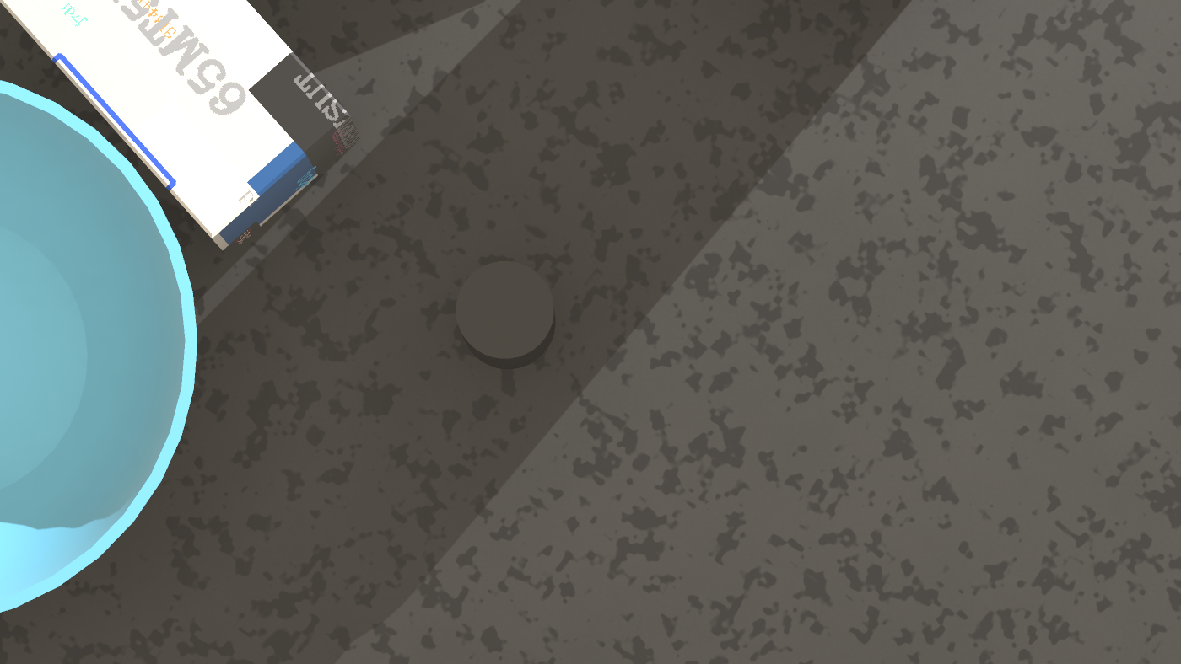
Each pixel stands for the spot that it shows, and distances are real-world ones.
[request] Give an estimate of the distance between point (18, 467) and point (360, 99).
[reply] Best guess: 12.7 cm.
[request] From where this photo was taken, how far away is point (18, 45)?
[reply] 94.6 cm, roughly.
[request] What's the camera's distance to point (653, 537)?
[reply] About 93.4 cm.
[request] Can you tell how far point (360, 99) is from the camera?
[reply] Around 94.5 cm.
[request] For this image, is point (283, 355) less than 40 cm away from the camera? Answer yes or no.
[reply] no
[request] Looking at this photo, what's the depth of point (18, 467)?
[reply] Around 93.2 cm.
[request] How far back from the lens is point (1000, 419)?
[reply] Depth: 93.7 cm.
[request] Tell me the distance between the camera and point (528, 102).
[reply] Approximately 94.4 cm.
